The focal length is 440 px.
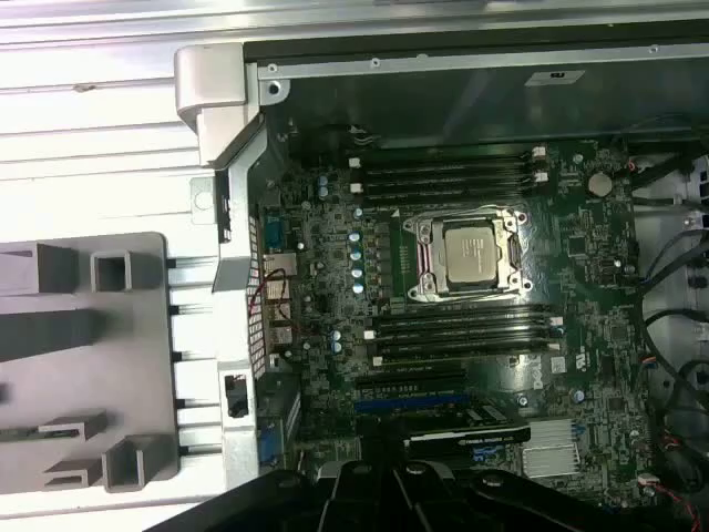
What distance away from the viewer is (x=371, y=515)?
9.1 centimetres

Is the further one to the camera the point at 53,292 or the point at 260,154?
the point at 53,292

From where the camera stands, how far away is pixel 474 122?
0.312 meters

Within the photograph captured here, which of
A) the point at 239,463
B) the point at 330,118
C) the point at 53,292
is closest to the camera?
the point at 239,463

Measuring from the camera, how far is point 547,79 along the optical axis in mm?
248

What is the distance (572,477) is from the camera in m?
0.355

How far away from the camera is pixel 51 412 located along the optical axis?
0.360 metres

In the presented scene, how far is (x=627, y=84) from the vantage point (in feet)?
0.834

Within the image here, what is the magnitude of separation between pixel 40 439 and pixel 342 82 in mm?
350

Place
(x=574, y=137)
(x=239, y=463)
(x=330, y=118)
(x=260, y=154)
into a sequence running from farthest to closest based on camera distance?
1. (x=574, y=137)
2. (x=330, y=118)
3. (x=260, y=154)
4. (x=239, y=463)

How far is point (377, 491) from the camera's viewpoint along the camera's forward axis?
0.341ft

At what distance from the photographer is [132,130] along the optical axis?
0.377m

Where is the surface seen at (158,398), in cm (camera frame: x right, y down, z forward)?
(-16.1, 10.5, 36.4)

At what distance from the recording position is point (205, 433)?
14.51 inches

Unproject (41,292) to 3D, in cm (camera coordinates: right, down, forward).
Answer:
(-23.5, 1.5, 32.8)

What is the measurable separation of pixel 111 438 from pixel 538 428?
1.146 feet

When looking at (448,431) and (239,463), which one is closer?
(239,463)

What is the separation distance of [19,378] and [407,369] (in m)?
0.320

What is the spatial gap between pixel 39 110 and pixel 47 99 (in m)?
0.012

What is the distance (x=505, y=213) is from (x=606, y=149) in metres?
0.103

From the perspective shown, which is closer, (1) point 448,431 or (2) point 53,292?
(1) point 448,431

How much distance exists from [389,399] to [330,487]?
0.812 feet

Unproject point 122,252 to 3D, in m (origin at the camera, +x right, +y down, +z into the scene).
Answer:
(-0.174, -0.015, 0.330)
